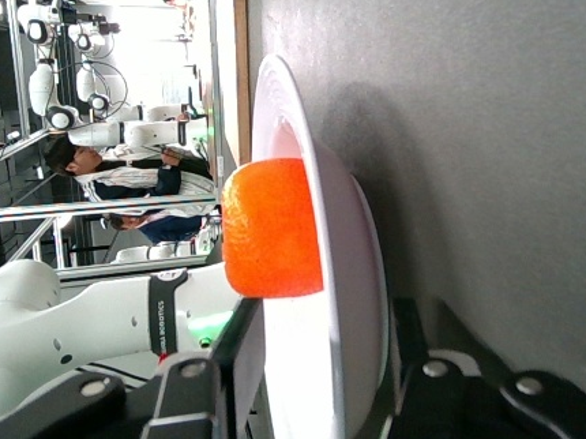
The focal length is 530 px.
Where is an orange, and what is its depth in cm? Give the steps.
Pixel: (270, 235)
Opposite edges: (259, 160), (276, 296)
Apparent size = √((276 - 259)² + (296 - 160)²) = 137 px
True size ≈ 6.0 cm
Depth = focal length × true size / apparent size = 530 × 6.0 / 137 = 23.2 cm
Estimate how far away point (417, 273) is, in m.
0.177
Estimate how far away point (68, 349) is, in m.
0.698
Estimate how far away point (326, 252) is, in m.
0.152
